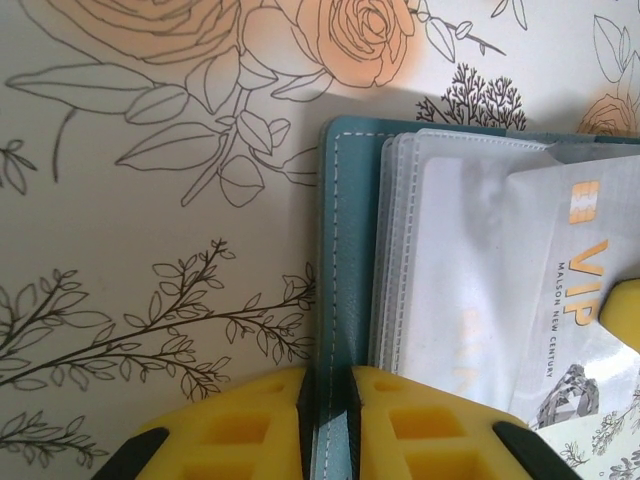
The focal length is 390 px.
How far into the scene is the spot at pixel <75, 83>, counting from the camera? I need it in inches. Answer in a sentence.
The camera is 2.4 in from the spot at pixel <75, 83>.
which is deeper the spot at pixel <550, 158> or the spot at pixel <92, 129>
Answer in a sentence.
The more distant is the spot at pixel <550, 158>.
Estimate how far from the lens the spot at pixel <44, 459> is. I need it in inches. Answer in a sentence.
The camera is 2.7 in from the spot at pixel <44, 459>.
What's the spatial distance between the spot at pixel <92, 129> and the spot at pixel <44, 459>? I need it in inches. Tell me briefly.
~2.3 in
